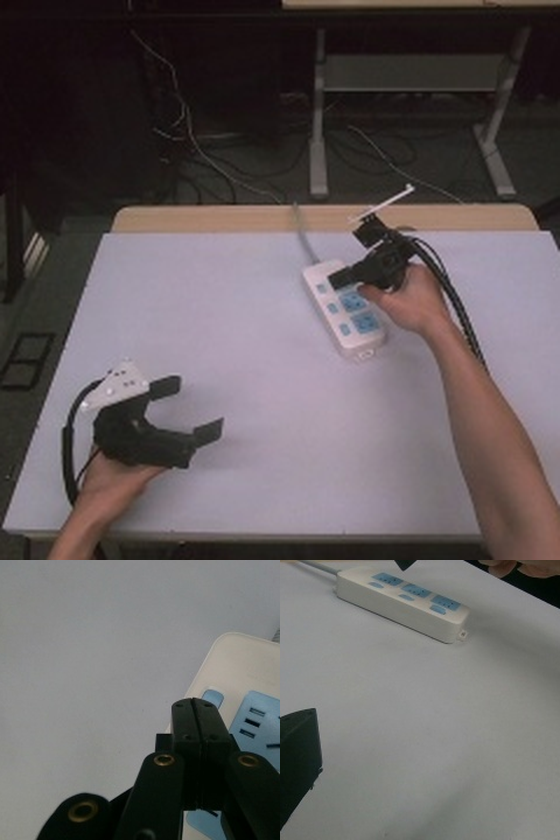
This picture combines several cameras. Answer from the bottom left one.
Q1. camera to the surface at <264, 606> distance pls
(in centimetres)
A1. approx. 17.8 cm

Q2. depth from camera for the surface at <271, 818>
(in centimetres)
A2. approx. 4.9 cm

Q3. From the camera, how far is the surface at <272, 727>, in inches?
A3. approx. 4.8 in

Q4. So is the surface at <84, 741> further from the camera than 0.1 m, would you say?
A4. yes

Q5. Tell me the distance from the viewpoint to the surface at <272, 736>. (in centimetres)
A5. approx. 12.0 cm

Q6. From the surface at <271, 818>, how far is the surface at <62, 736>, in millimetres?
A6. approx. 177 mm

